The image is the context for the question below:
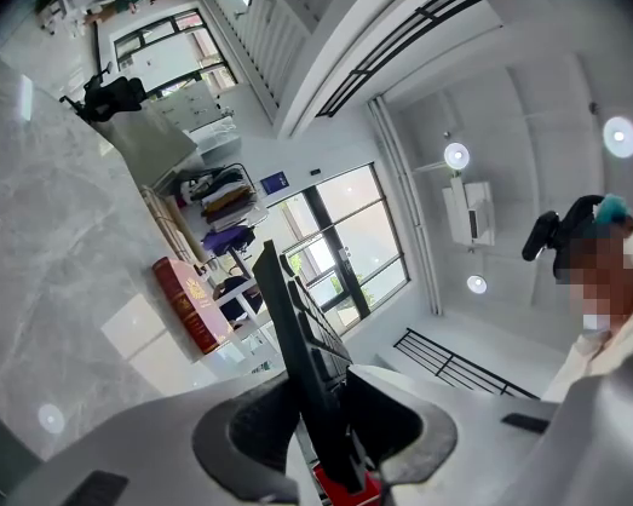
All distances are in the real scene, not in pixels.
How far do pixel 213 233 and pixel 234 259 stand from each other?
1.733ft

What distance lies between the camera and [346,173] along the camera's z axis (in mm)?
4047

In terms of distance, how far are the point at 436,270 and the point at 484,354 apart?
252.2 cm

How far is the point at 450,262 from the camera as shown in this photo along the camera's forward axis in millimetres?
4620

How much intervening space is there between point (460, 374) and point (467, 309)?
7.257ft

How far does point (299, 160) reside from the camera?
333.0 cm

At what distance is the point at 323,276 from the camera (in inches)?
156.85

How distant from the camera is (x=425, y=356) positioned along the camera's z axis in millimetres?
3773

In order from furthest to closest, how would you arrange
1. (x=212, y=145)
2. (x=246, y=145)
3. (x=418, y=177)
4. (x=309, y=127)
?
(x=418, y=177) > (x=309, y=127) > (x=246, y=145) > (x=212, y=145)

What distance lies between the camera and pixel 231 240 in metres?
2.60

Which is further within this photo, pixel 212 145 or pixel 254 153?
pixel 254 153

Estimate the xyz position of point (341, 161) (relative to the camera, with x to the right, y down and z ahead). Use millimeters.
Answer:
(521, -1944, 3706)

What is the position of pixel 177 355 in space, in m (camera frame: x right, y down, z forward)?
(-0.292, 0.201, 0.288)

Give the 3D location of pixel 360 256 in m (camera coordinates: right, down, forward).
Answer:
(1.050, 0.063, 4.333)

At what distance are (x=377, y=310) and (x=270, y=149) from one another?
172.01 inches

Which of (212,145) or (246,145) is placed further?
(246,145)

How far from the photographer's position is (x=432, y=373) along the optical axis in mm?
3262

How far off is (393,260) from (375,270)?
676mm

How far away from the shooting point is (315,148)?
3.44 meters

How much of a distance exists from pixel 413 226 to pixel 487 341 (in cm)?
361.1

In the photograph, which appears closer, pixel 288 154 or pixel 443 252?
pixel 288 154

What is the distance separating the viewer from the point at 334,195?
3947mm

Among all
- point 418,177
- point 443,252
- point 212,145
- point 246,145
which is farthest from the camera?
point 443,252
